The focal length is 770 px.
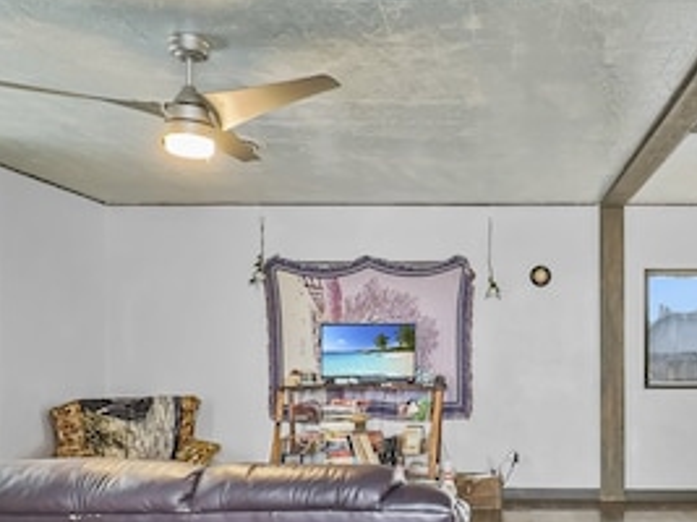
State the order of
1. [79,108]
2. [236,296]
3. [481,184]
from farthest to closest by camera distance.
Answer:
1. [236,296]
2. [481,184]
3. [79,108]

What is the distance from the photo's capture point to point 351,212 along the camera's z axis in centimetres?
671

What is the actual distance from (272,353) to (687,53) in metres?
4.50

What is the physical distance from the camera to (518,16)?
2.83 meters

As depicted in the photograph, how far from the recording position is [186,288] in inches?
274

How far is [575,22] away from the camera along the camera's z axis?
2.82 m

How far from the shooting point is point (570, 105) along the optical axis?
3.78 metres

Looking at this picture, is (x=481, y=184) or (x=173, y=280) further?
(x=173, y=280)

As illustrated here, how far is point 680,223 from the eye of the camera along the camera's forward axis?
6192mm

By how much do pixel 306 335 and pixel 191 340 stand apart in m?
1.00

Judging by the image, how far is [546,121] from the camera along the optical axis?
407 cm

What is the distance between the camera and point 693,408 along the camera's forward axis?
5960mm

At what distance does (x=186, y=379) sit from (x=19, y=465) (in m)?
4.26

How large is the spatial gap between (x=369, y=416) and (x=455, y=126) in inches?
114

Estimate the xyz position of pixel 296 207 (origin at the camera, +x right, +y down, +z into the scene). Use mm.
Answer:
(-391, -431, 6807)

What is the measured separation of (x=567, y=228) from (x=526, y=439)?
6.00 ft

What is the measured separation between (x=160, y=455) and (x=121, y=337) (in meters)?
1.17

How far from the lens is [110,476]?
2499 mm

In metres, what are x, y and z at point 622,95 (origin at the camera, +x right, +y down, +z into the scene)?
(1.31, -0.79, 3.57)

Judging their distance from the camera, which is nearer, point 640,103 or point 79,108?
point 640,103

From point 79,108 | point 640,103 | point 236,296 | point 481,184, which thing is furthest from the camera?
point 236,296

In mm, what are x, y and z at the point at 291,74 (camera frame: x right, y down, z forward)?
(-218, -802, 3566)
